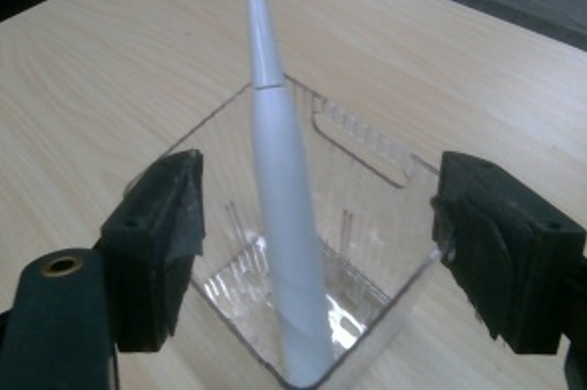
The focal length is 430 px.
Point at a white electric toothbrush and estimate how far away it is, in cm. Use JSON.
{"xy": [281, 211], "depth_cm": 19.0}
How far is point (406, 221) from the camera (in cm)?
18.9
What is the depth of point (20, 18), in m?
0.470
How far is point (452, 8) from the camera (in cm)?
41.8
